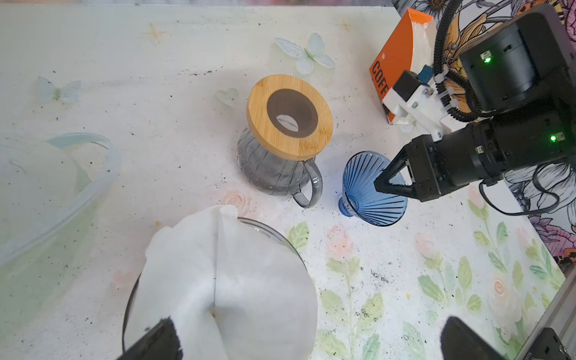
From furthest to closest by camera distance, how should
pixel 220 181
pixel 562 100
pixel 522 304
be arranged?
pixel 522 304 → pixel 220 181 → pixel 562 100

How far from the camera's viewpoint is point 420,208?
45.4cm

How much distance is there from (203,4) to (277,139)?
0.334 metres

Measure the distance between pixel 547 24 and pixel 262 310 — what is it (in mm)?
290

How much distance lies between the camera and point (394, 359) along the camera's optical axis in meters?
0.344

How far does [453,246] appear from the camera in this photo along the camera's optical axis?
445mm

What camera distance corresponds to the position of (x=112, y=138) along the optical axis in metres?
0.342

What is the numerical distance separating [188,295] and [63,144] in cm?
24.6

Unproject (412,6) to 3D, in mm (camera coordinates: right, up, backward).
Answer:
(343, 443, -709)

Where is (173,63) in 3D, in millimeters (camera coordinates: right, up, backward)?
(-163, 157, -407)

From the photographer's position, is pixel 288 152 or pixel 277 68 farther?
pixel 277 68

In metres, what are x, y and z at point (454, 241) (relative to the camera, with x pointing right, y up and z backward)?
(0.294, -0.102, -0.451)

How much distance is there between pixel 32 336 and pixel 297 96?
326 millimetres

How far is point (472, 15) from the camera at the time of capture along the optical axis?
59.6cm

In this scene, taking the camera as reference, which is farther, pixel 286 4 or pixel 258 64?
pixel 286 4

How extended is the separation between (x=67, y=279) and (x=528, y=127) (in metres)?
0.447

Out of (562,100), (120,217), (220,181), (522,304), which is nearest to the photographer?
(562,100)

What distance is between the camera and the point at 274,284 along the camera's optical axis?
0.189 meters

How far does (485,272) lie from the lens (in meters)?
0.449

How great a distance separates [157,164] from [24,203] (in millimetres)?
122

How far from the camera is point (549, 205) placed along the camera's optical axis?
0.560m

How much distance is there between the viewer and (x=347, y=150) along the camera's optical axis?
450 millimetres

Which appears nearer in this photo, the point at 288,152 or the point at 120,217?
the point at 288,152
